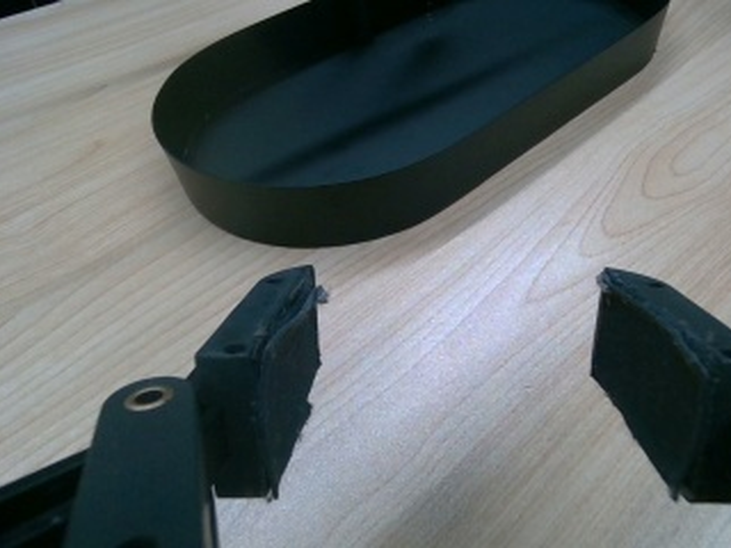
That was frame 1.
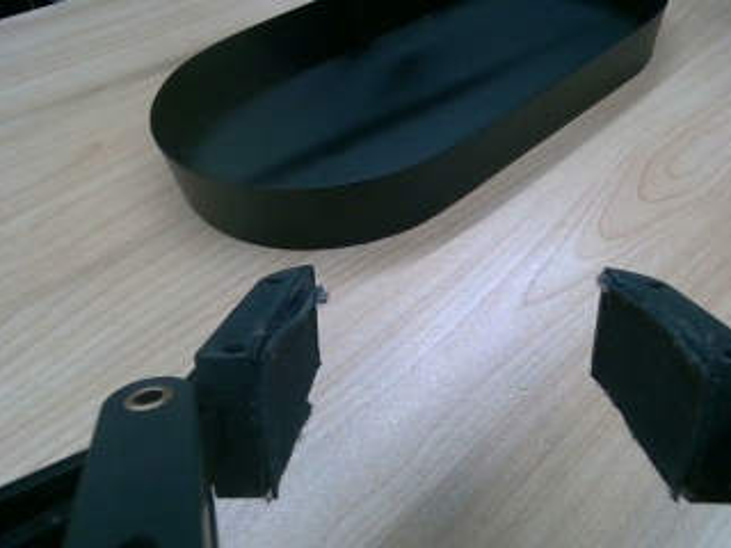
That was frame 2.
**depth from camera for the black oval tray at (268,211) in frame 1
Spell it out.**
nineteen centimetres

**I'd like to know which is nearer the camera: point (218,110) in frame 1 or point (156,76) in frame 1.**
point (218,110) in frame 1

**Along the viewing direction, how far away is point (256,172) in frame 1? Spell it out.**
twenty-three centimetres

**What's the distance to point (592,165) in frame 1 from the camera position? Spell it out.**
twenty-one centimetres

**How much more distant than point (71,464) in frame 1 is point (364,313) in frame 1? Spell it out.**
eleven centimetres

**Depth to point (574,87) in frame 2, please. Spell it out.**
twenty-two centimetres

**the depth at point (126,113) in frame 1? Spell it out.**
twenty-nine centimetres

